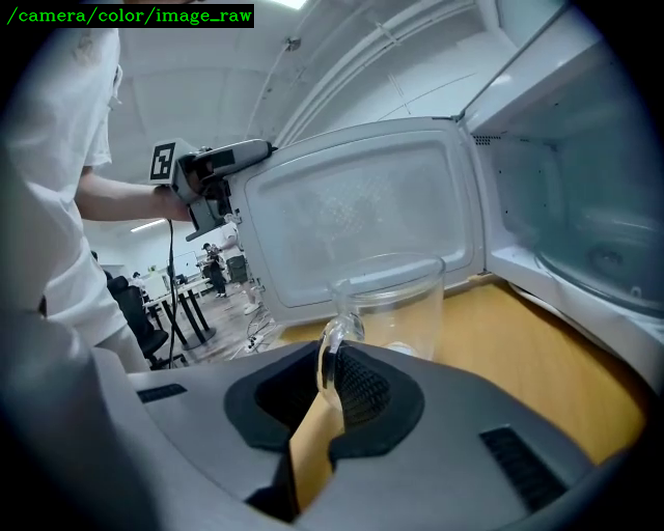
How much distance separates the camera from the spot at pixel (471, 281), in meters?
About 0.191 meters.
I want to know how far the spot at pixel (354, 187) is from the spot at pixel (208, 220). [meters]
About 0.209 meters.
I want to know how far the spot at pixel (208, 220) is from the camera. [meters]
About 0.189 meters.
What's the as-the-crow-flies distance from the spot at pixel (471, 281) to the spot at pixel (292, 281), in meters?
About 0.273 meters.
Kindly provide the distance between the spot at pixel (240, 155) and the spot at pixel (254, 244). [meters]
About 0.122 meters.
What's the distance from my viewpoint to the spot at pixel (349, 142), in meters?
About 0.170 meters.
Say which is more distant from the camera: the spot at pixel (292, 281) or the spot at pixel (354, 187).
The spot at pixel (292, 281).
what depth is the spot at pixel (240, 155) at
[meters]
About 0.161 meters.
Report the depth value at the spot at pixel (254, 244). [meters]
About 0.208 meters.
